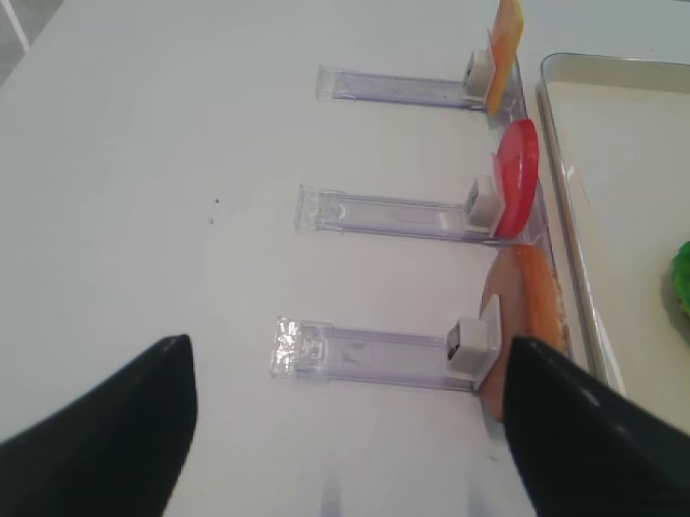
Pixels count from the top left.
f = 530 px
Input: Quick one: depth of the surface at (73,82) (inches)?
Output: 20.2 inches.
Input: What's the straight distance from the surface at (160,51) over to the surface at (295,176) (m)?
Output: 0.226 meters.
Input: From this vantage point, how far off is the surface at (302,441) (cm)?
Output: 31.0 centimeters.
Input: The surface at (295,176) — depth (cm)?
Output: 44.0 centimeters.
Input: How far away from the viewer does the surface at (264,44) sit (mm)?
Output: 551 millimeters.
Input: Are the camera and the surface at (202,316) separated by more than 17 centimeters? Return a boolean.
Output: True
